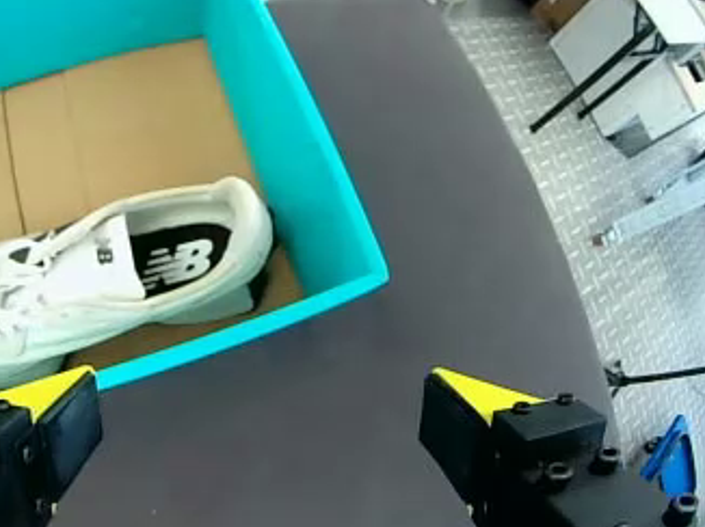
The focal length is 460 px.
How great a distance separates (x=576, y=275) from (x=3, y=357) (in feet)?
5.636

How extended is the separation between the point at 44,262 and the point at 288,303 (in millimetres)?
195

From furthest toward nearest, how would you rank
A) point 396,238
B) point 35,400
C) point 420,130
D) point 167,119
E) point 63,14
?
point 420,130 > point 396,238 > point 167,119 > point 63,14 > point 35,400

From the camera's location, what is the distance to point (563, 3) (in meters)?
1.733

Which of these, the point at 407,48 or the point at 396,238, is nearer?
the point at 396,238

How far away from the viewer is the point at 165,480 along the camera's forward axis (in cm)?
30.9

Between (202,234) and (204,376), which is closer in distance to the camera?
(202,234)

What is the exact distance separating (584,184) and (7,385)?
1.943 m

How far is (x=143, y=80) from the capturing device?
0.364 m

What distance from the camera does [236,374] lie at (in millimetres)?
348

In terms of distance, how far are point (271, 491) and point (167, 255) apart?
0.208 meters

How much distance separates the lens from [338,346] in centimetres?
38.3

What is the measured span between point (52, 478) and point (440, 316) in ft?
1.241

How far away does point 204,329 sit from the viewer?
1.130ft

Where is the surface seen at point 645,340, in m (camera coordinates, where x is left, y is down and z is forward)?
(-1.283, 0.360, 1.660)

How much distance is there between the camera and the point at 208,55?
0.394 meters

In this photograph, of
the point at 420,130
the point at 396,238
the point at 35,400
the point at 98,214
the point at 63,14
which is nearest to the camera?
the point at 35,400

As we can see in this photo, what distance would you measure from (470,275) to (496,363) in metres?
0.093

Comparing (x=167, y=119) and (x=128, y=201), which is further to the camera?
(x=167, y=119)

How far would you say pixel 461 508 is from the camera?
391mm

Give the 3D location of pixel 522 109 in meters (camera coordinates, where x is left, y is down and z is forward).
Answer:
(-0.707, -0.592, 1.677)

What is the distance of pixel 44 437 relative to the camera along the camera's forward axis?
73 millimetres

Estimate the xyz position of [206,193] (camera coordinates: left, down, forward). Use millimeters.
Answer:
(90, -43, 270)
